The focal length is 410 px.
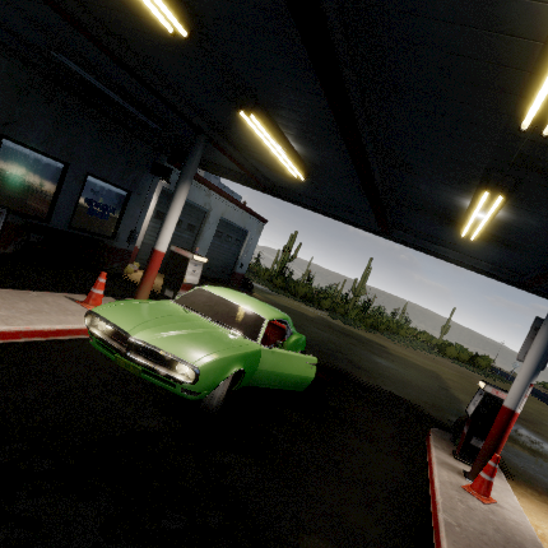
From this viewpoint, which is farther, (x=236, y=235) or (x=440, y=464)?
(x=236, y=235)

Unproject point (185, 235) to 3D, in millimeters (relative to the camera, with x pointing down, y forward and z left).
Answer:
(-1573, 18013, 3770)

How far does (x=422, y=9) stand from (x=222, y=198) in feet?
54.8

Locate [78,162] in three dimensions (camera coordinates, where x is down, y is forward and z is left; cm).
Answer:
(-275, 1093, 492)

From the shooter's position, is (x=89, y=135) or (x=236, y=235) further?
(x=236, y=235)

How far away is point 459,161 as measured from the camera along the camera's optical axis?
5.02 metres

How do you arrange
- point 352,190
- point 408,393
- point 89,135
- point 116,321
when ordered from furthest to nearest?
point 408,393 > point 89,135 > point 352,190 > point 116,321

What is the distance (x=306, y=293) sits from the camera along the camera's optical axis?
42585 millimetres

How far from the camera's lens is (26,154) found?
975 cm

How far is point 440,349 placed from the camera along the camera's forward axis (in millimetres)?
45273

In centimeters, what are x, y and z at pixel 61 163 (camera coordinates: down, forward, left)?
(-261, 1054, 514)

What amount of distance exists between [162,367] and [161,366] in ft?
0.12

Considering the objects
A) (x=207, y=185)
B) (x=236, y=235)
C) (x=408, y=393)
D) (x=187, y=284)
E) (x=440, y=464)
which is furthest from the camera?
(x=236, y=235)

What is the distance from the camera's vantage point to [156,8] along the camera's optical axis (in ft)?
14.2

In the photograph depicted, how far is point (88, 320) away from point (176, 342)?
49.9 inches

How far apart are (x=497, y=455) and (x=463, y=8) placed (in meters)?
5.85

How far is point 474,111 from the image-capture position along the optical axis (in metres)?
3.84

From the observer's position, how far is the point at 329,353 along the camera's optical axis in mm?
14303

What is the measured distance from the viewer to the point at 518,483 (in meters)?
7.84

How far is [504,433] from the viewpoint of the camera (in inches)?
247

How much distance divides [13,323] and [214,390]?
2874 mm

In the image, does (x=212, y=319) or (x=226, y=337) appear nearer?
(x=226, y=337)

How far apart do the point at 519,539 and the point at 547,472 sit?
624 centimetres
